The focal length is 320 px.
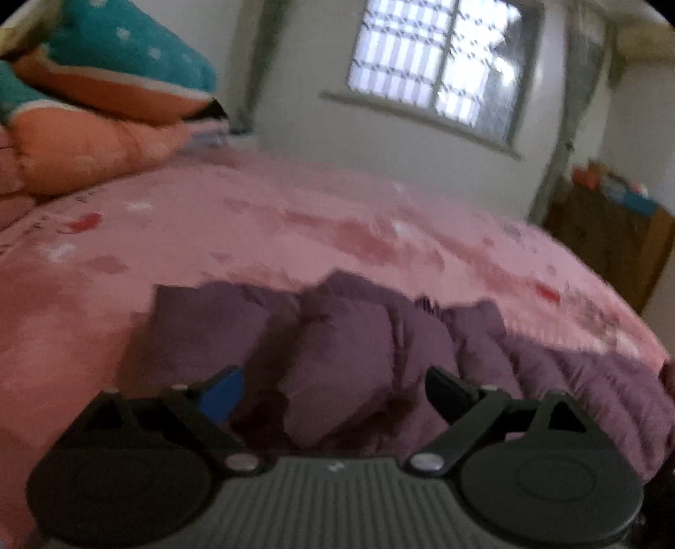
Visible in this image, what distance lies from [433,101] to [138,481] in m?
2.577

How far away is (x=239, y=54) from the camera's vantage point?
172.3cm

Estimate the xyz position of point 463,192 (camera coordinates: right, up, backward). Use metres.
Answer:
(0.946, 0.760, -2.188)

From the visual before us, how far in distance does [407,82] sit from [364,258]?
217.7 centimetres

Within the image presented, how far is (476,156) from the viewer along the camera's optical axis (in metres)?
2.038

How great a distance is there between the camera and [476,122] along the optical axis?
2.035 metres

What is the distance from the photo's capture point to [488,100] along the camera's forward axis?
6.314 feet

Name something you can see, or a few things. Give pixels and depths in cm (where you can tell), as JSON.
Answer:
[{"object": "barred window", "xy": [438, 63]}, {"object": "pink bedspread", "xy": [295, 219], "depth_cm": 56.2}, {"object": "wooden cabinet", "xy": [611, 245]}]

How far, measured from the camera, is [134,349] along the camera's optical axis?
0.770ft

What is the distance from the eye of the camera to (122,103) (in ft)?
1.507

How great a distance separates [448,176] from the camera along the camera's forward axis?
2148 mm

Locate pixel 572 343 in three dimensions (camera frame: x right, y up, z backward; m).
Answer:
(0.366, -0.078, -0.395)

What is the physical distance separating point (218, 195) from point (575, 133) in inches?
98.71

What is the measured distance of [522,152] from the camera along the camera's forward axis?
1951mm

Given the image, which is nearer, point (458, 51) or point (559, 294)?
point (559, 294)

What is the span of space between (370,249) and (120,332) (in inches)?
15.27

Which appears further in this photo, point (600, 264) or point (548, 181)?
point (548, 181)

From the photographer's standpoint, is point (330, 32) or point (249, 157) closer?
point (249, 157)
